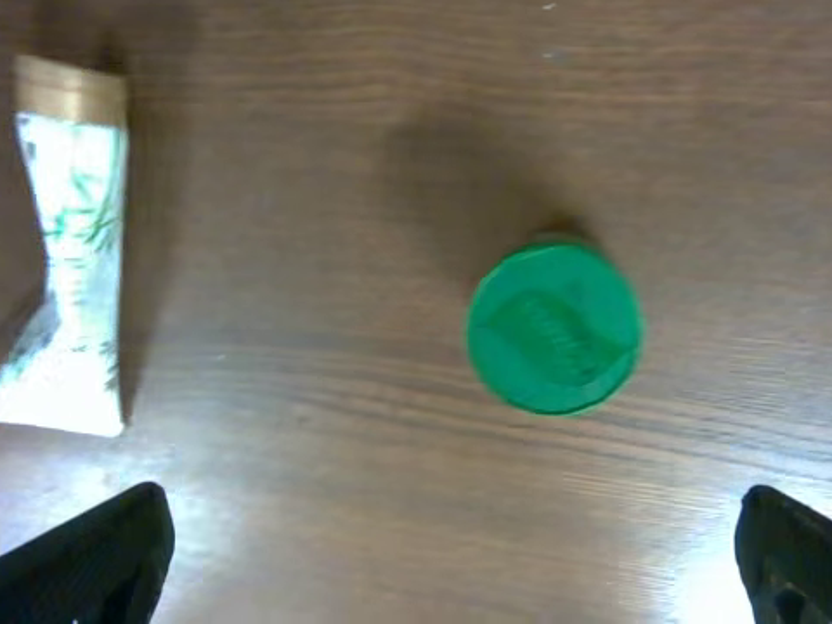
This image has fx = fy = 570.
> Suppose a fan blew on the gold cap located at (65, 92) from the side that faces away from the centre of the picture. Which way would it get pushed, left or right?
right
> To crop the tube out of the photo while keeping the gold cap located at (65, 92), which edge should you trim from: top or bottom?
bottom
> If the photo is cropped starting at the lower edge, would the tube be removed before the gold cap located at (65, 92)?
yes
